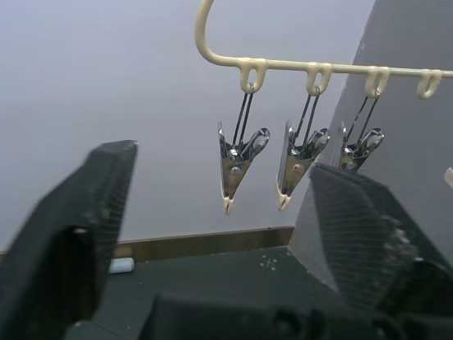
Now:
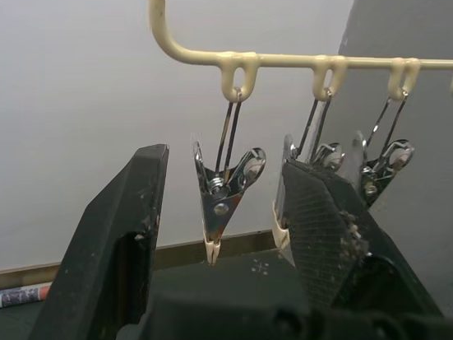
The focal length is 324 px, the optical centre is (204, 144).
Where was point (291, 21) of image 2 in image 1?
[308, 20]
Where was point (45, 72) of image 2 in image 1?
[75, 61]
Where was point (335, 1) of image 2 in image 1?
[352, 1]
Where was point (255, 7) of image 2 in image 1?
[273, 6]
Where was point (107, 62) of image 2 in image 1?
[131, 54]
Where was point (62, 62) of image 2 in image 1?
[90, 53]
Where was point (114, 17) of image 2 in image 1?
[140, 12]
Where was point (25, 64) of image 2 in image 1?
[57, 54]
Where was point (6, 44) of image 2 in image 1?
[40, 34]
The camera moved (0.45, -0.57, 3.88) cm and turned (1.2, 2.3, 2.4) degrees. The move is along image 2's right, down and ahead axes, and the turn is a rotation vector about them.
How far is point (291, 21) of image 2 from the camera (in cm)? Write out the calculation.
In image 1: (308, 20)
Lens distortion: small
Without the rotation = (308, 20) rotated by (-1.2, -2.3, -2.4) degrees = (288, 25)
Shift in y = 25 − 21 = 4 px, too small to triangulate
Depth ≈ 70.4 cm
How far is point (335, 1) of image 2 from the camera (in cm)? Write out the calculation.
In image 1: (352, 1)
Lens distortion: small
Without the rotation = (352, 1) rotated by (-1.2, -2.3, -2.4) degrees = (330, 6)
Shift in x = 330 − 335 = -5 px, too small to triangulate
Depth ≈ 71.9 cm
